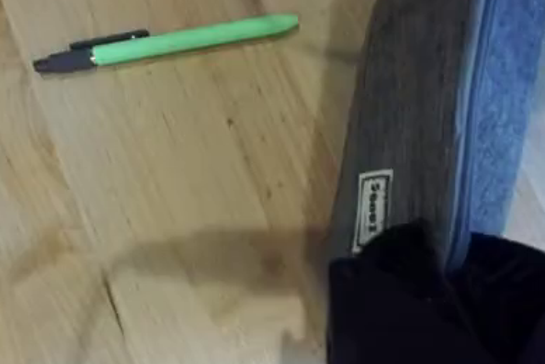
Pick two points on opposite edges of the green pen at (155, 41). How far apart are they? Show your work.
Real span: about 14.8 cm
Opposite edges: (35, 63), (297, 16)
Apparent span = sqrt((297 - 35)^2 + (63 - 16)^2) = 266 px
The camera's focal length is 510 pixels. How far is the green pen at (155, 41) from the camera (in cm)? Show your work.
Depth = focal length * real span / apparent span = 510 * 14.8 / 266 = 28.4 cm
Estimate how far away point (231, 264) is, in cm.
27.1
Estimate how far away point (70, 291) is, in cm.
27.0
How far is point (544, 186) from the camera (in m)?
0.28
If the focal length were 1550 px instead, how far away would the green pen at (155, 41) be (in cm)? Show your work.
Depth = focal length * real span / apparent span = 1550 * 14.8 / 266 = 86.2 cm
